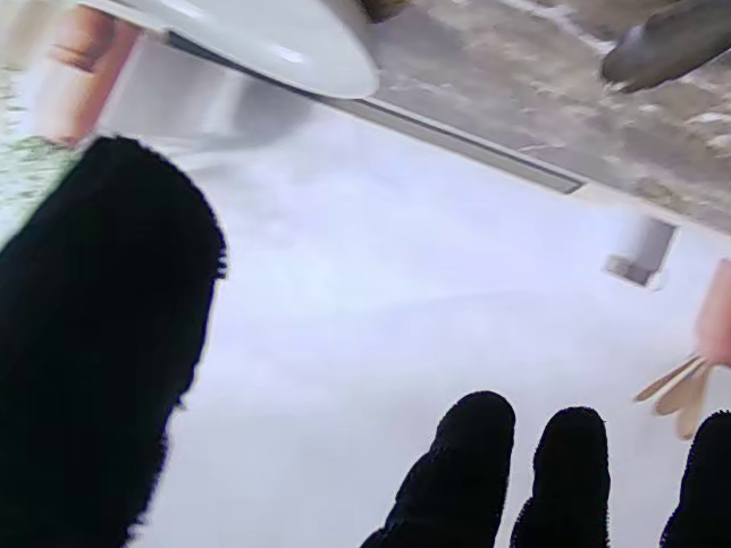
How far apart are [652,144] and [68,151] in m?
0.66

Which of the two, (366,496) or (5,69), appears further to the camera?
(5,69)

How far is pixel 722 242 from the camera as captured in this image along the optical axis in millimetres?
534

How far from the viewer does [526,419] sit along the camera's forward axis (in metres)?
0.58

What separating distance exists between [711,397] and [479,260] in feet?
0.87

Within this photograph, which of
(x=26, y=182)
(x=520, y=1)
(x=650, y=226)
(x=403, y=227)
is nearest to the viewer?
(x=520, y=1)

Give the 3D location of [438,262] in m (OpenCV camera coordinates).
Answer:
(0.079, -0.012, 0.652)

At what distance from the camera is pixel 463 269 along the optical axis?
25.29 inches

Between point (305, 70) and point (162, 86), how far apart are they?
0.34m

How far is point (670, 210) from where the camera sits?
1.625ft

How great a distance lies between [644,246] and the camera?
576 millimetres

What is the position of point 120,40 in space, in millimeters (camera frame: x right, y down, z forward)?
(-272, -268, 806)

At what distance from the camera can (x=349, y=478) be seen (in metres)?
0.64

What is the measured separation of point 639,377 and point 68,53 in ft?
2.43

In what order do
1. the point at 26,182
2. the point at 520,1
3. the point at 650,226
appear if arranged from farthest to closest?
the point at 26,182 → the point at 650,226 → the point at 520,1

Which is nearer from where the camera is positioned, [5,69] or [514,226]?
[514,226]

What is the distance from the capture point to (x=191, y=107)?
0.77 meters

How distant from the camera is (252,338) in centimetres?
70.1

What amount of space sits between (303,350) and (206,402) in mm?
117

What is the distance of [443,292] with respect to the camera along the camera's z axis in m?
0.65

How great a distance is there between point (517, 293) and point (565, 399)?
11.9 cm

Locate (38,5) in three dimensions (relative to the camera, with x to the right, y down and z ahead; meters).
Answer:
(-0.372, -0.314, 0.842)

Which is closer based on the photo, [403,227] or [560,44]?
[560,44]
